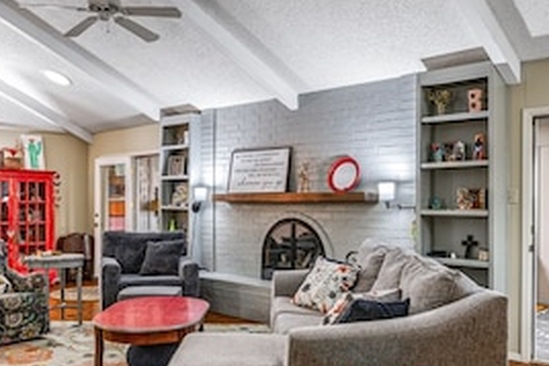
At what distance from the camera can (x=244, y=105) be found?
21.2 ft

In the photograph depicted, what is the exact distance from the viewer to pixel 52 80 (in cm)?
711

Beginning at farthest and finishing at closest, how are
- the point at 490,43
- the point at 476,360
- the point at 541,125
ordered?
the point at 541,125 > the point at 490,43 > the point at 476,360

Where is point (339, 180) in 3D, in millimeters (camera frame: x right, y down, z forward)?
(604, -11, 5558)

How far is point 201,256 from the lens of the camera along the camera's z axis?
6822 millimetres

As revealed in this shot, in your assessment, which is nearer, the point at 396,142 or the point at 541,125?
the point at 396,142

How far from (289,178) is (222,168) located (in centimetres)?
104

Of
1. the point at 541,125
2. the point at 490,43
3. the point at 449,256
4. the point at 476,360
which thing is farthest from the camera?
the point at 541,125

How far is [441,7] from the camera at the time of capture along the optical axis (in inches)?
166

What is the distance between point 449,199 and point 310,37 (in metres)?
1.88

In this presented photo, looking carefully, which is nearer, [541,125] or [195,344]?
[195,344]

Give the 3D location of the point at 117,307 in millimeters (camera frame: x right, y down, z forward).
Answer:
(-1154, 914, 4012)

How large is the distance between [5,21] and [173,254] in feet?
9.69

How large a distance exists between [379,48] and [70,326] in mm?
3856

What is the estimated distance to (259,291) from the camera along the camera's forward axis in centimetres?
575

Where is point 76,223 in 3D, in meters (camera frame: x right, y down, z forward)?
(-3.19, 0.66, 8.80)

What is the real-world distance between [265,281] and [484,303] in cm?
369

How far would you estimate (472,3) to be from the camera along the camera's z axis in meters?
3.91

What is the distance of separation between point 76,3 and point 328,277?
343 centimetres

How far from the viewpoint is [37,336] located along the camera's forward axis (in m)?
4.83

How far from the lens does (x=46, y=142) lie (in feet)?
27.7

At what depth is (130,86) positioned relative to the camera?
22.6 ft
